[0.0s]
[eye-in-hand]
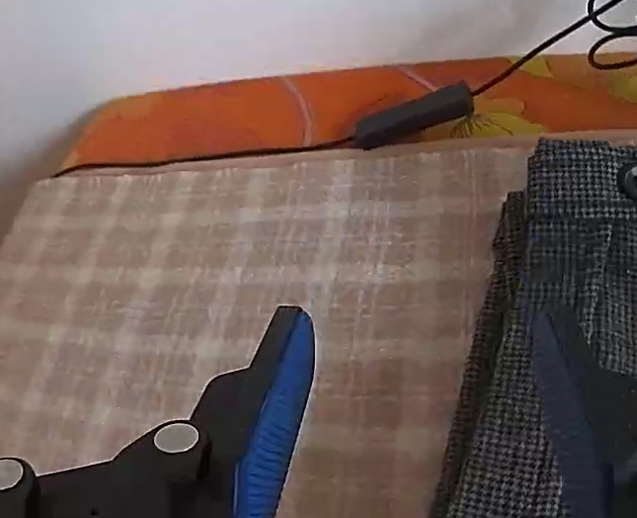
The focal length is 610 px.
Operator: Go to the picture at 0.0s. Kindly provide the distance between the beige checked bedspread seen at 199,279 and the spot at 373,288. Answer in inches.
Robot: 3.6 inches.
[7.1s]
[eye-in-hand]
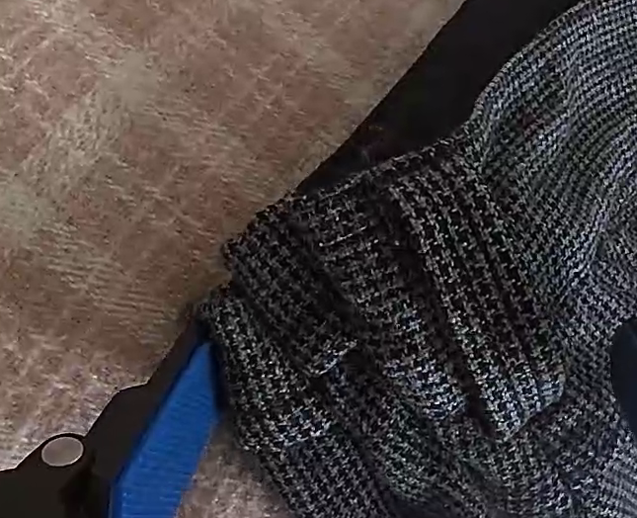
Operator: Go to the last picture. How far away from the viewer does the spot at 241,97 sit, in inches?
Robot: 5.6 inches.
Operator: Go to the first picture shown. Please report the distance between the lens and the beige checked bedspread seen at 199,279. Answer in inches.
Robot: 12.1 inches.
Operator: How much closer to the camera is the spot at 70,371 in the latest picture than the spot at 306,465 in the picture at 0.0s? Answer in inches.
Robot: 4.7 inches.
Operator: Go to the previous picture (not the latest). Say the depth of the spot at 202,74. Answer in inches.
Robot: 17.0 inches.
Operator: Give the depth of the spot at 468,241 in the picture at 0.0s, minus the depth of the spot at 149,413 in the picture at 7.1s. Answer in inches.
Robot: 7.2 inches.
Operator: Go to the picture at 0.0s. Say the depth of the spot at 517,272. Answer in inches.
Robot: 9.6 inches.
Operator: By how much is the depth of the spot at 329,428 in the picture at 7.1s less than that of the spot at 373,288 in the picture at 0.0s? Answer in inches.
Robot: 6.2 inches.
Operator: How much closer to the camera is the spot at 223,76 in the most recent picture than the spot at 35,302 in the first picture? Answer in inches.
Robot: 7.5 inches.
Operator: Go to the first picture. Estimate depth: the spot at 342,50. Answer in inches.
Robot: 15.6 inches.
